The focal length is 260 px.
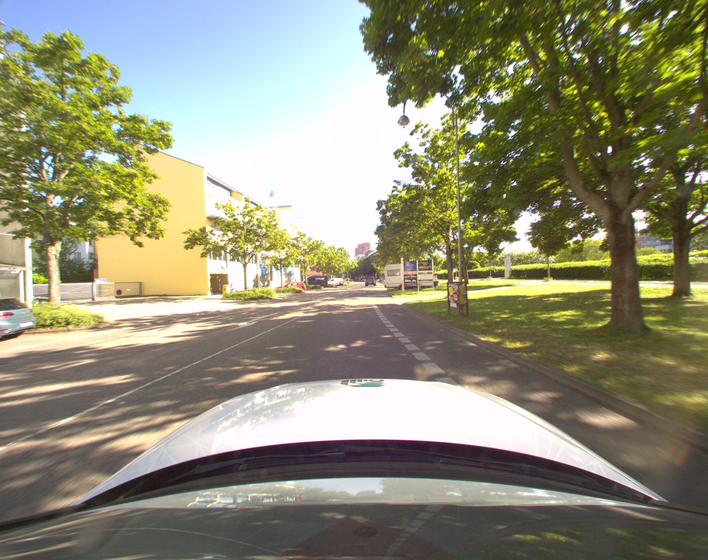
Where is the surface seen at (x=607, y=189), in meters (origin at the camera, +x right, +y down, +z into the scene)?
(5.78, -2.04, 6.18)

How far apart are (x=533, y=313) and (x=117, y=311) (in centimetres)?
2240

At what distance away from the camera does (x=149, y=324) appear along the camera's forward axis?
11.9 m

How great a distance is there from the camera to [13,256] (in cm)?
1520

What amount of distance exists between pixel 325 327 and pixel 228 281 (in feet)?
98.2

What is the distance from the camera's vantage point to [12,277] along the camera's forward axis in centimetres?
1510

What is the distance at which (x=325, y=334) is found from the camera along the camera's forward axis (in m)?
7.51

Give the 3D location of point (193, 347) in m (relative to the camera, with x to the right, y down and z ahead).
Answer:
(-4.08, 1.68, 6.52)

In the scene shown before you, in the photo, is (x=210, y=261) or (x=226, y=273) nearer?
(x=210, y=261)

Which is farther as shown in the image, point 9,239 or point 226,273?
point 226,273

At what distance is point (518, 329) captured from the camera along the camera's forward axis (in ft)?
22.8

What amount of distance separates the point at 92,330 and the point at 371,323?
11.1 metres

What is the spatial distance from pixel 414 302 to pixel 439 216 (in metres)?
4.91

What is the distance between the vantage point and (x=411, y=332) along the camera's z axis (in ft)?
24.7

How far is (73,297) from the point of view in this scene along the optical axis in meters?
31.6

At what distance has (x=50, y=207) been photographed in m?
10.1

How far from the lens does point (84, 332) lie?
1011cm

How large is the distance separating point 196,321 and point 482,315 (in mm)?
11828

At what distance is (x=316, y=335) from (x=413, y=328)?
9.61 ft

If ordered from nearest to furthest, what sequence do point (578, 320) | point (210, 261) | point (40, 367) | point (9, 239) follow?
point (40, 367) → point (578, 320) → point (9, 239) → point (210, 261)

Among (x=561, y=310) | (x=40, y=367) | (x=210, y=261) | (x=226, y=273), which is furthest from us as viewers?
(x=226, y=273)

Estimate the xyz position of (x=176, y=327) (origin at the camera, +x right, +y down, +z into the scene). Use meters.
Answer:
(-7.15, 1.90, 10.38)
